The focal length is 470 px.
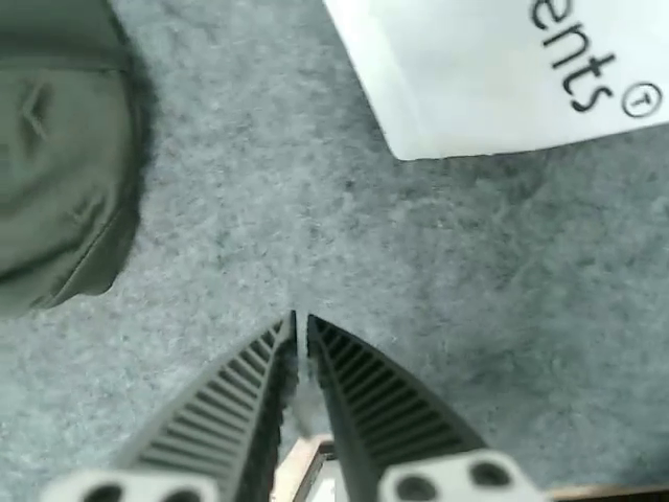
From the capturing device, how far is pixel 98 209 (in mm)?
192

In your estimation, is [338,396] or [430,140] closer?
[338,396]

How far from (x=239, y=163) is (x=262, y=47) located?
0.162 feet

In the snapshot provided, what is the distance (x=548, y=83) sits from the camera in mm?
202

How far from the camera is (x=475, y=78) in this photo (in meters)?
0.202

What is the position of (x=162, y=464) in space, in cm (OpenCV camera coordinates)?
(-2.8, 3.5, 7.9)

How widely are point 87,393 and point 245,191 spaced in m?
0.135

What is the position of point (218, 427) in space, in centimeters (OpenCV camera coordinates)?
(-2.1, 3.2, 8.7)

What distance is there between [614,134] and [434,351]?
12.7 centimetres

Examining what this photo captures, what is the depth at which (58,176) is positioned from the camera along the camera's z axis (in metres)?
0.187

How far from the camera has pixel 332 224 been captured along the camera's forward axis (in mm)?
217

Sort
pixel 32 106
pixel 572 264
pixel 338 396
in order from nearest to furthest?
pixel 338 396 < pixel 32 106 < pixel 572 264

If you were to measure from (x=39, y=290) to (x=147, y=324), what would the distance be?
0.053 m

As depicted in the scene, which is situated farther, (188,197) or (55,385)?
(55,385)

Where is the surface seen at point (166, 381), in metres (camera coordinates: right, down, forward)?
(-0.084, 0.065, 0.240)

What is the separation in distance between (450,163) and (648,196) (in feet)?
0.302

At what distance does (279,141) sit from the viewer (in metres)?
0.209

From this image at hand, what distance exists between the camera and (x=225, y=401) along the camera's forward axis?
0.094 metres

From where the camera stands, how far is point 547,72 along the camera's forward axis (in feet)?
0.659

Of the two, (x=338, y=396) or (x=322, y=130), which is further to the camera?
(x=322, y=130)

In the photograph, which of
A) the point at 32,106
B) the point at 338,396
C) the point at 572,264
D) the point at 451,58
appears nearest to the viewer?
the point at 338,396

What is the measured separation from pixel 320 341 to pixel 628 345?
0.191 metres

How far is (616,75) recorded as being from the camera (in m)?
0.201
